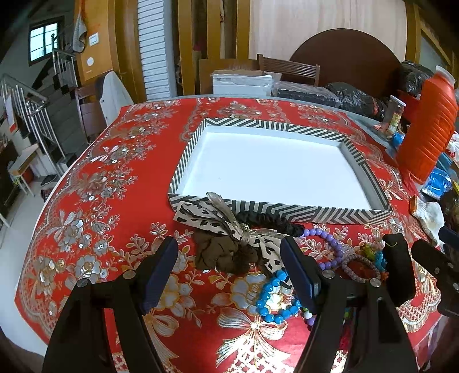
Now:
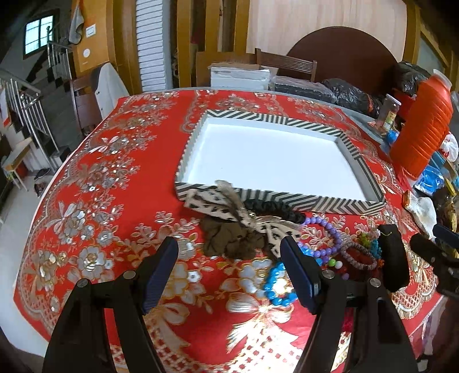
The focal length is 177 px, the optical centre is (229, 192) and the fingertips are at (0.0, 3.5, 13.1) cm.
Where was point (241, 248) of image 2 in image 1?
[233, 262]
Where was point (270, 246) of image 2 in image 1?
[264, 261]
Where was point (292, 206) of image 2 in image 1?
[289, 218]
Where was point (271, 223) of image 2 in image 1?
[266, 237]
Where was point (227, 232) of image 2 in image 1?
[217, 246]
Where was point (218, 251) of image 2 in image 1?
[209, 265]
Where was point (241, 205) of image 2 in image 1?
[234, 217]
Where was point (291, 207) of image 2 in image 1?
[288, 219]
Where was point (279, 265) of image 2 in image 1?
[274, 281]
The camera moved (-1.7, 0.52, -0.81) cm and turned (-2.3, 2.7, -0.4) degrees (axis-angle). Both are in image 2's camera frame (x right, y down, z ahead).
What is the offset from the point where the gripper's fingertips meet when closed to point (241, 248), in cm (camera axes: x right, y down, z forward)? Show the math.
Same point in image 1: (233, 262)
Lens distortion: small
With the camera's turn undone = (233, 262) rotated by (2.3, -2.7, 0.4) degrees = (224, 254)
Parallax in x = 224 - 241 = -17 px
Pixels from centre = 224 - 229 = -5 px
Depth = (focal length · move right - pixels from centre · move ahead) / parallax = (177 · (-1.7) - (-5) · (-0.81)) / (-17) = (-300.9 - 4.05) / (-17) = -304.95 / (-17) = 17.9 cm
Right of the camera ≈ 1.2 cm
Down from the camera ≈ 5.9 cm
From the fingertips = (right, down, depth) - fingertips = (1.2, 5.9, 17.9) - (0.0, 3.5, 13.1) = (1.2, 2.4, 4.8) cm
If I closed now, would that point be between the fingertips? no
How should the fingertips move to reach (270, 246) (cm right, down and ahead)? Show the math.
Same point in image 1: (264, 261)
Lens distortion: small
With the camera's turn undone = (264, 261) rotated by (2.3, -2.7, 0.4) degrees = (255, 253)
Parallax in x = 255 - 270 = -15 px
Pixels from centre = 255 - 229 = 26 px
Depth = (focal length · move right - pixels from centre · move ahead) / parallax = (177 · (-1.7) - 26 · (-0.81)) / (-15) = (-300.9 - (-21.06)) / (-15) = -279.84 / (-15) = 18.7 cm
Right of the camera ≈ 4.5 cm
Down from the camera ≈ 6.0 cm
From the fingertips = (right, down, depth) - fingertips = (4.5, 6.0, 18.7) - (0.0, 3.5, 13.1) = (4.5, 2.5, 5.6) cm
If I closed now, would that point be between the fingertips? no
